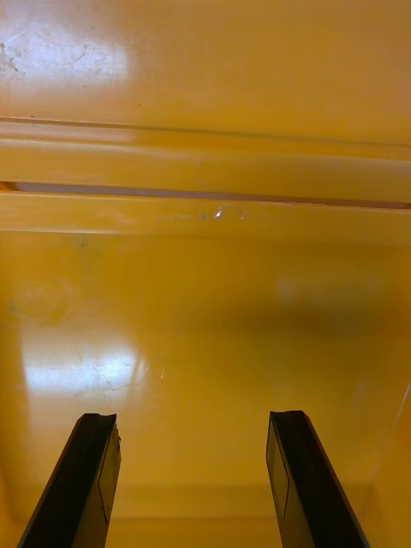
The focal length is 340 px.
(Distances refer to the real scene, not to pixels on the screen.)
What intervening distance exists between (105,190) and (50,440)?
0.706ft

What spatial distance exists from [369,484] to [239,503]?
0.110 m

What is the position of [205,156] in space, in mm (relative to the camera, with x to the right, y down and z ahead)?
(3, -38, 117)

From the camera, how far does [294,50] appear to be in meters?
0.158

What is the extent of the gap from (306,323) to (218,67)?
0.509 ft

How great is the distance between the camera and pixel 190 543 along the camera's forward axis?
282 mm

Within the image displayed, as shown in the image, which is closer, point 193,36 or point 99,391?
point 193,36

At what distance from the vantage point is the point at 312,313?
21.3 cm

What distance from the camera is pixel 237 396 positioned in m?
0.236

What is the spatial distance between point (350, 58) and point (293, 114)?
0.036 metres

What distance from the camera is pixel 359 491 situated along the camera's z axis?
280 millimetres

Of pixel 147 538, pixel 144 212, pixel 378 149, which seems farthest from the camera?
pixel 147 538

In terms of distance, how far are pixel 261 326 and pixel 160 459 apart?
5.41 inches

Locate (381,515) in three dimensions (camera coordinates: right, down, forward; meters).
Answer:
(0.151, 0.206, 0.273)

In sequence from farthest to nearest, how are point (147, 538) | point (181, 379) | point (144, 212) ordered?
point (147, 538)
point (181, 379)
point (144, 212)

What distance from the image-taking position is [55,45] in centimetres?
15.5

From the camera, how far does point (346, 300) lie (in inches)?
8.27

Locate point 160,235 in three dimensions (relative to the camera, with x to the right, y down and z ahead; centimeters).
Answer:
(-1.4, -1.1, 12.5)

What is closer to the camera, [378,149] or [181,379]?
[378,149]

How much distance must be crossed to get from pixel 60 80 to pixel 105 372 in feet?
0.569

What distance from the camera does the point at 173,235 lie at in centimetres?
12.5

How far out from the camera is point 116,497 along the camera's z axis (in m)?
0.273
